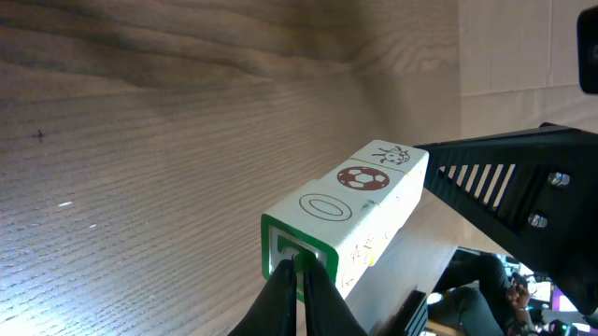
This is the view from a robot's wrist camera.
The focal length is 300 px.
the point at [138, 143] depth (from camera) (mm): 179
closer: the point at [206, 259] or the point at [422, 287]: point at [206, 259]
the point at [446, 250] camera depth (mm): 712
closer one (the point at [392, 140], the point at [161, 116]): point at [161, 116]
